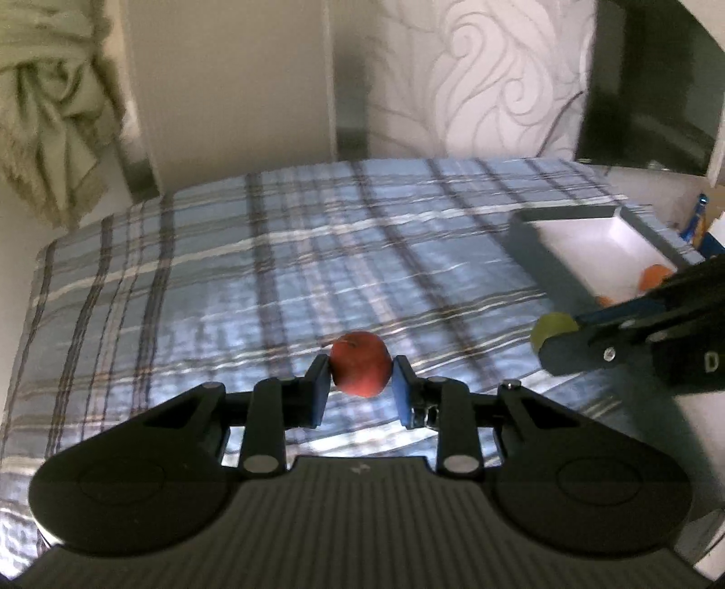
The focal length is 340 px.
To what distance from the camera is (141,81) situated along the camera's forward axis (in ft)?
1.107

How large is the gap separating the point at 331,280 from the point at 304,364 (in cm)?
8.5

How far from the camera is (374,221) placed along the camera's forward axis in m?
0.348

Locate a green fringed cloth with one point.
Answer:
[50,127]

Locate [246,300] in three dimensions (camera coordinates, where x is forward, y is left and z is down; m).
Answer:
(0.262, 0.092, 0.012)

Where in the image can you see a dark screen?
(653,86)

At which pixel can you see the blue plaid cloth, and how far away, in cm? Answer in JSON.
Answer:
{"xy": [272, 254], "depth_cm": 30.7}

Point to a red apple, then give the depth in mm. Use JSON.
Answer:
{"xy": [360, 363], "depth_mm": 148}

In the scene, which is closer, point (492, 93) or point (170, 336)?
point (170, 336)

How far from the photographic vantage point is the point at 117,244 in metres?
0.316

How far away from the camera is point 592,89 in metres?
0.466

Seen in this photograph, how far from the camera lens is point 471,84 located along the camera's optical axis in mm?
515

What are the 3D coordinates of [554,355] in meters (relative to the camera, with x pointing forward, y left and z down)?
(0.120, -0.079, 0.029)

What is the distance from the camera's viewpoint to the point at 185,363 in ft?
0.705

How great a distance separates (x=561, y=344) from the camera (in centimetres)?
11.7

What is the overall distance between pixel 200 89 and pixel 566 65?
27.52 inches

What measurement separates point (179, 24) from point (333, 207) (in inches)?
13.83

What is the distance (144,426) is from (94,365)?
0.219 metres

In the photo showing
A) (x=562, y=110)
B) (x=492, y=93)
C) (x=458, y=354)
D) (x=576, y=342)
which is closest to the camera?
(x=576, y=342)

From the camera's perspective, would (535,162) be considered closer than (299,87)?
No

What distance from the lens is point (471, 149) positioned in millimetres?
603
